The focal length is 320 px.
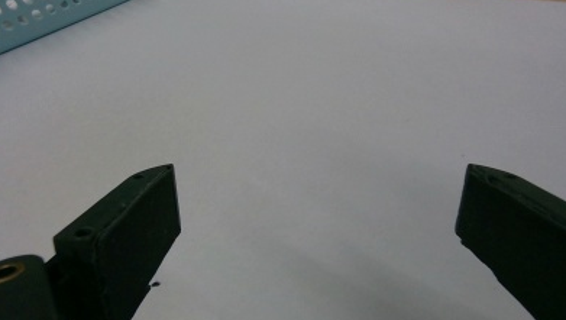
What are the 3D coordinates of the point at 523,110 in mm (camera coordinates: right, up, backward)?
(146, 30, -186)

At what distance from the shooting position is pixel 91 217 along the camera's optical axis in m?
0.066

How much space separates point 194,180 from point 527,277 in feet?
0.492

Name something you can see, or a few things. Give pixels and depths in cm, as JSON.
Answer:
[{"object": "basket", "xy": [48, 10], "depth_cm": 34.4}]

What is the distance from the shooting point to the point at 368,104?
20.6 cm

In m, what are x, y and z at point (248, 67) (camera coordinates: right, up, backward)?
(-0.028, 0.076, -0.257)

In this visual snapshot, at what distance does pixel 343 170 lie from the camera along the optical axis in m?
0.170

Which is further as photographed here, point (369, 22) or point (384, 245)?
point (369, 22)

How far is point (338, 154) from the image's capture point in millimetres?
178

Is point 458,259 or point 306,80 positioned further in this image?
point 306,80

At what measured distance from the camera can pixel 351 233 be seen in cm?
14.3

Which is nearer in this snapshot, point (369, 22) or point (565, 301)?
point (565, 301)

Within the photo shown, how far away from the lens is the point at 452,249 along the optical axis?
0.433ft

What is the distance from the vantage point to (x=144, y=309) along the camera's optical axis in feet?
0.427

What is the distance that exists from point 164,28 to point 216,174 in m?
0.232

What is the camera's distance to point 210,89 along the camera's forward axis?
0.240 m

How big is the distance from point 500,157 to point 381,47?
5.34 inches

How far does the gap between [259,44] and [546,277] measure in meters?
0.264
